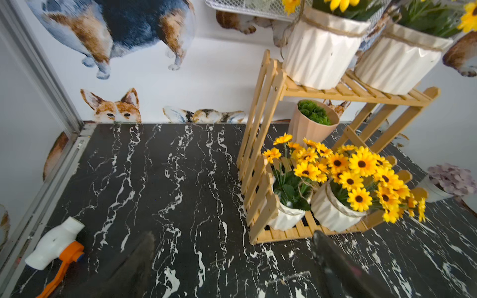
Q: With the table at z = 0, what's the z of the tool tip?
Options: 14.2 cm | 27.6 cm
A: 27.6 cm
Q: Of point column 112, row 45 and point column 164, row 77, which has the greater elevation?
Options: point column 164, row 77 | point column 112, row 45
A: point column 112, row 45
